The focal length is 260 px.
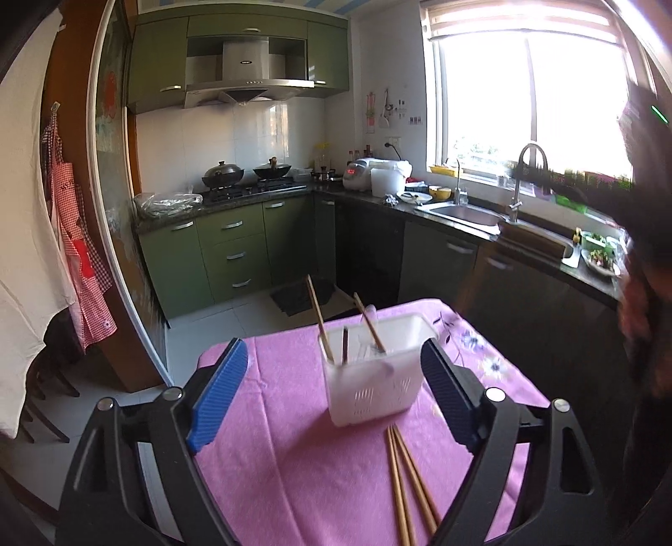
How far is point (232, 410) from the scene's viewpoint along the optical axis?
36.7cm

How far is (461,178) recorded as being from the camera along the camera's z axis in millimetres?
1393

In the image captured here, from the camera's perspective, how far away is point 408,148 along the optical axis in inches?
65.10

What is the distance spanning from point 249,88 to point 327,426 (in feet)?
6.49

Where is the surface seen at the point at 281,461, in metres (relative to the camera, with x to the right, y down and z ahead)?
(-0.074, 0.264, 0.291)

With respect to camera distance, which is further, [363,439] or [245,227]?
[245,227]

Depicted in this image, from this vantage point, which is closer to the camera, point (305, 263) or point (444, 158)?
point (444, 158)

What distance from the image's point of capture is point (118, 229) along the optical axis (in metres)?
0.97

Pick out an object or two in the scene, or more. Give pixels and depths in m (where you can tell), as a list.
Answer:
- chopsticks (397, 482): 0.255 m
- utensil basket (373, 378): 0.293 m
- cabinets (235, 248): 1.709 m
- apron (75, 248)

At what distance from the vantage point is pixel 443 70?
1253 mm

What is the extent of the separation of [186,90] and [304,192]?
115.4 cm

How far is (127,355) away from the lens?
965 millimetres

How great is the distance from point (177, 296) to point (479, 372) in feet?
5.96

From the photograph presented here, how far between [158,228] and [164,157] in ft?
2.34

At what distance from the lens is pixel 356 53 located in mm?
1601

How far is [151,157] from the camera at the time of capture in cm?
150.2

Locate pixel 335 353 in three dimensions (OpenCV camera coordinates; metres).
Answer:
(0.003, 0.094, 0.301)

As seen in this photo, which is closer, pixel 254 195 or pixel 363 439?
pixel 363 439
